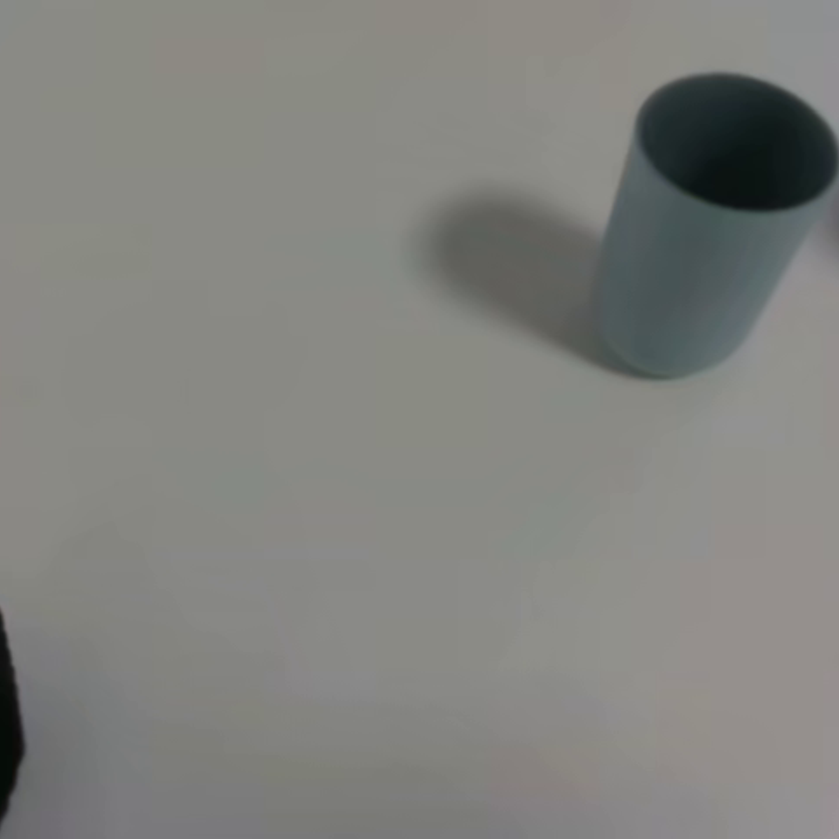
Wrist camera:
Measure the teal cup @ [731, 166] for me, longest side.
4.0 inches
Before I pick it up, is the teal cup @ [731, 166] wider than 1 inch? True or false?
True
